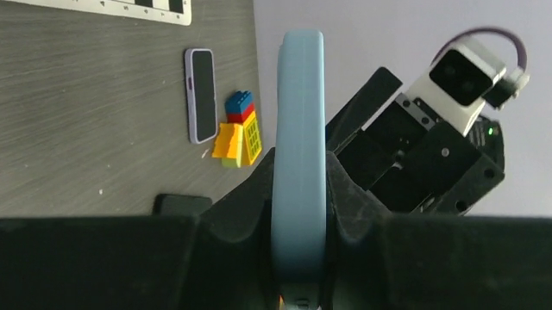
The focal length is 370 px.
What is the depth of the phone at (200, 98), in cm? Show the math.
Real size ~ 15.3 cm
Edges: (197, 48), (204, 141)
Size in pixels = sqrt((204 - 197)**2 + (141 - 48)**2) = 93 px
Distance = focal length * real size / size in pixels = 370 * 15.3 / 93 = 60.9 cm
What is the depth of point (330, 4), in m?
0.845
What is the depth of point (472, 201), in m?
0.262
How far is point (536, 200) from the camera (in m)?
0.853
